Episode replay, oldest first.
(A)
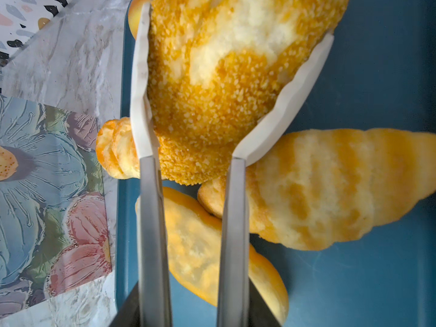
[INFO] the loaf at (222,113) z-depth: 10 cm
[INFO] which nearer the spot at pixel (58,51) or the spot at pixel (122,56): the spot at pixel (122,56)
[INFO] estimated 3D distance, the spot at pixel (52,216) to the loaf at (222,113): 23 cm
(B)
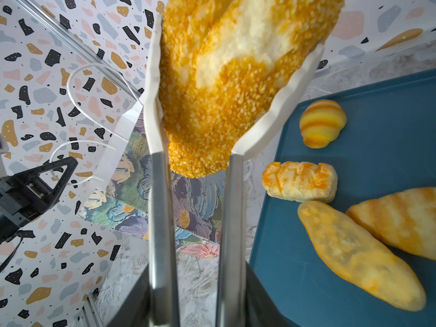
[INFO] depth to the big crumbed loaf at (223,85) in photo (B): 9 cm
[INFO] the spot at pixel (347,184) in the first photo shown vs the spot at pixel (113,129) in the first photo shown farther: the spot at pixel (113,129) in the first photo shown
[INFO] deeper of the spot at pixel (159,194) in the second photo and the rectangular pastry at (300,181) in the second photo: the rectangular pastry at (300,181) in the second photo
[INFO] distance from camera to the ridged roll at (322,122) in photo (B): 33 cm
